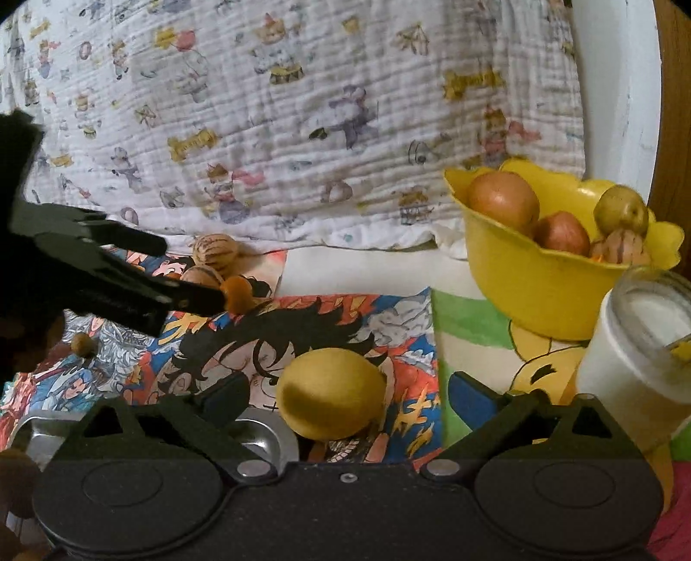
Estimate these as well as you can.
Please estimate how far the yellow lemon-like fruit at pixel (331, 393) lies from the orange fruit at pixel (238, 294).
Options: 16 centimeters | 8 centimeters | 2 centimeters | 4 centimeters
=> 16 centimeters
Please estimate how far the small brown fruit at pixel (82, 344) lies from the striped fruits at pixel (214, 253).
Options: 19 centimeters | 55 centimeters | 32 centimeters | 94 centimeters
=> 19 centimeters
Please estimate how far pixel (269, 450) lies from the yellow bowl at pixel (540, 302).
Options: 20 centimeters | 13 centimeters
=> 20 centimeters
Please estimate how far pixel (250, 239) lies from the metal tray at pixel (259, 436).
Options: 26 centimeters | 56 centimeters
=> 26 centimeters
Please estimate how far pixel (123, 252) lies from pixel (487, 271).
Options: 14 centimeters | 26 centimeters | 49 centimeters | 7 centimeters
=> 49 centimeters
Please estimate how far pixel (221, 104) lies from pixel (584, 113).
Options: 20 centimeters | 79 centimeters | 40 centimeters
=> 40 centimeters
